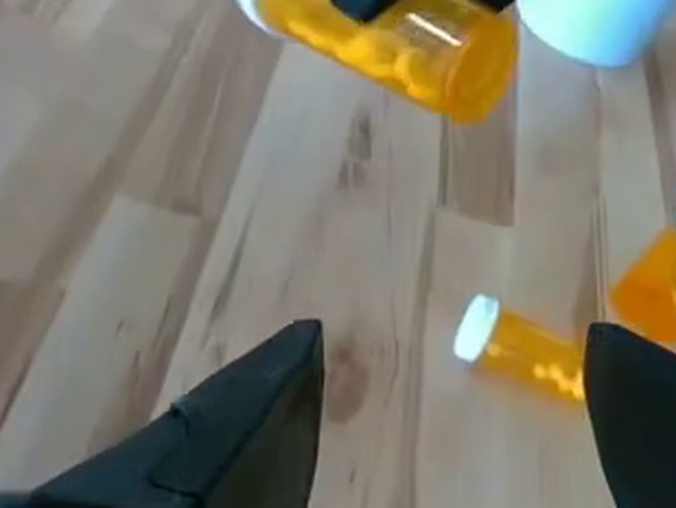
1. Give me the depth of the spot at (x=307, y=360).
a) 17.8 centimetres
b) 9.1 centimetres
b
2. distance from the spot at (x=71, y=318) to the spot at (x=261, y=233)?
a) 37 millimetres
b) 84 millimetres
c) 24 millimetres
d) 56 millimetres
b
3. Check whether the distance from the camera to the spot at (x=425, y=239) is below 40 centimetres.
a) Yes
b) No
a
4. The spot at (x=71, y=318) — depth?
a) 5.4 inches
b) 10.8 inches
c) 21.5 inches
b
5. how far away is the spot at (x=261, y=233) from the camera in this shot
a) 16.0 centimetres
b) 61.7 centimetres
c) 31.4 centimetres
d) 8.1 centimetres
c
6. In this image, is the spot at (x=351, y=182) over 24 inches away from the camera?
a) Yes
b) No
b
